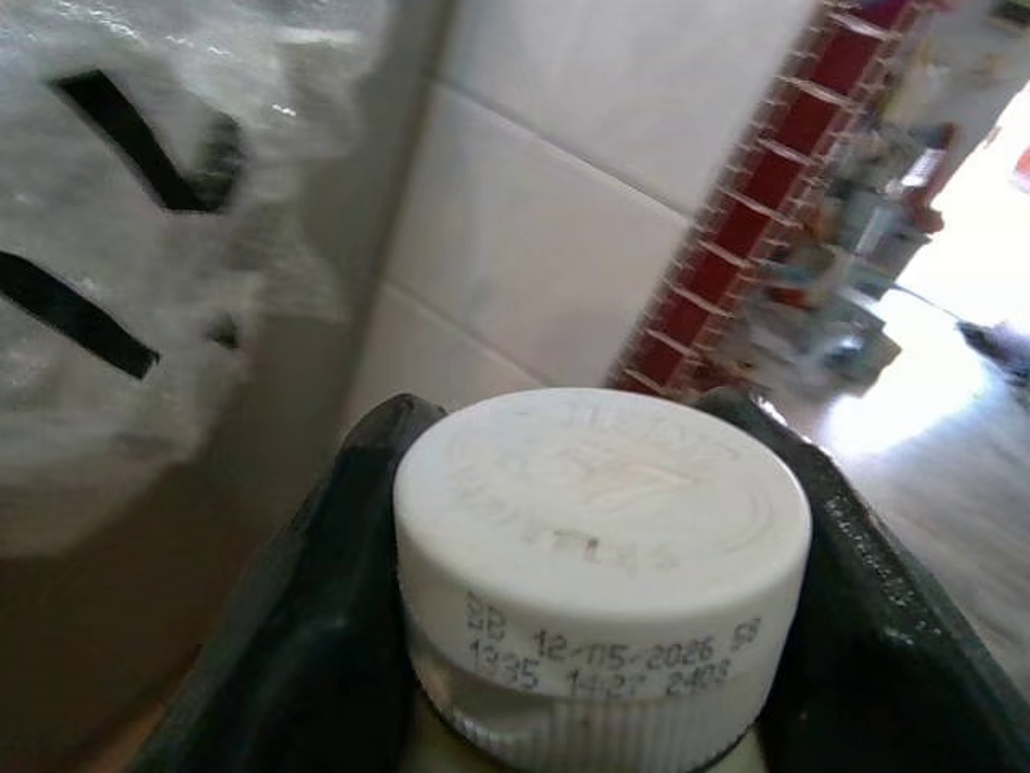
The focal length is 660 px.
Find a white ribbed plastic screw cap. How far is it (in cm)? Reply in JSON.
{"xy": [601, 556], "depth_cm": 5.7}
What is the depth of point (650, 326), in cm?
64.6
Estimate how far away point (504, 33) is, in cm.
61.6
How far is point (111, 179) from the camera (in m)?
0.22
